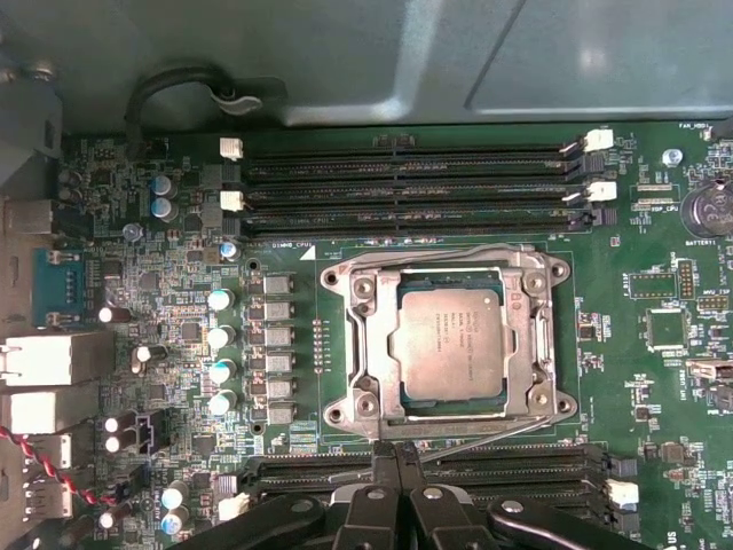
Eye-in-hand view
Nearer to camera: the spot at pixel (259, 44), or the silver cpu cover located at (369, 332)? spot at pixel (259, 44)
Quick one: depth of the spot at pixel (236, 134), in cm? 18.8
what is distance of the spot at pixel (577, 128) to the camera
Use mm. 190
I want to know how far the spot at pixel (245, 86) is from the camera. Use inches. 6.4
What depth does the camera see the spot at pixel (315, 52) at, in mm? 144
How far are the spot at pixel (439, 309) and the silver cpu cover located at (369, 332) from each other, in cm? 2.9
